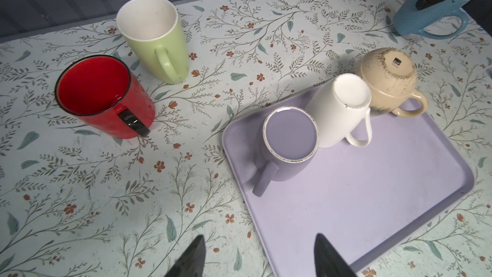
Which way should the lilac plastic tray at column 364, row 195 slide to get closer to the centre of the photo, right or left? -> left
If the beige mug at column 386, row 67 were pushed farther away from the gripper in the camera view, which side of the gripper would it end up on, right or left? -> right
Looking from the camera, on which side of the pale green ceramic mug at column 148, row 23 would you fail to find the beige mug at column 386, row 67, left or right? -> left
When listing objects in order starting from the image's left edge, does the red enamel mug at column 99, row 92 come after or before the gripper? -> before
